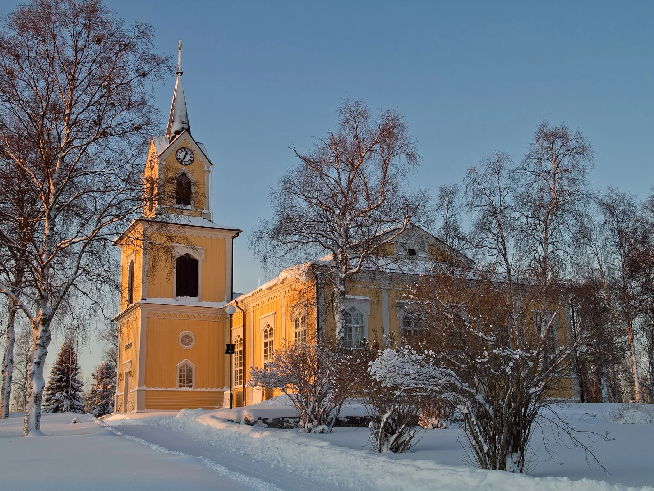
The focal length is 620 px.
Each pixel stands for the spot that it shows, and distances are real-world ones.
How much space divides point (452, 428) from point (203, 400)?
15.6 metres

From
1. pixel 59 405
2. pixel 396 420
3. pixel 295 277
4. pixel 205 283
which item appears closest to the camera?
pixel 396 420

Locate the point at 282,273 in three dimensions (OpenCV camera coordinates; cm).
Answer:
(-171, 108, 2413)

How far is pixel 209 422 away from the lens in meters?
16.8

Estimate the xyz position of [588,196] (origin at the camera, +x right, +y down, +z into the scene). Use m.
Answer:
(8.27, -1.53, 19.74)

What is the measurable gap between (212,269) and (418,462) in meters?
23.8

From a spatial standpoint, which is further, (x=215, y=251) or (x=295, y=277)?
(x=215, y=251)

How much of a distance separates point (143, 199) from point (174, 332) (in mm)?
15350

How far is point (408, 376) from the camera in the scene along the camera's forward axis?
861 centimetres

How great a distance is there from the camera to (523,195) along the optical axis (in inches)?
807

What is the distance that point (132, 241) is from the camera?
15.9 meters

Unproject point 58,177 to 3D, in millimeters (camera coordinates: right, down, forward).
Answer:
(-6504, -1644, 15148)

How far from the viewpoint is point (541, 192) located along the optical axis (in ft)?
67.0

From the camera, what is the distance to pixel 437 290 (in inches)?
624

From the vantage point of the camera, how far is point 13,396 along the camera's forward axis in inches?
2329

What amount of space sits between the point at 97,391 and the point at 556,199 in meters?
43.4

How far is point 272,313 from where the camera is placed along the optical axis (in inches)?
1019

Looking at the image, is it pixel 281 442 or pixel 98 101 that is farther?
pixel 98 101

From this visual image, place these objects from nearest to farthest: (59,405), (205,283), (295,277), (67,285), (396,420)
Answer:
(396,420) → (67,285) → (295,277) → (205,283) → (59,405)

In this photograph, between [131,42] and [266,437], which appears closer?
[266,437]

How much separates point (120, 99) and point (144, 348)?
51.8 feet

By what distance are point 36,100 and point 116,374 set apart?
21.3 m

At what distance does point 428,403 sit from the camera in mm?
12790
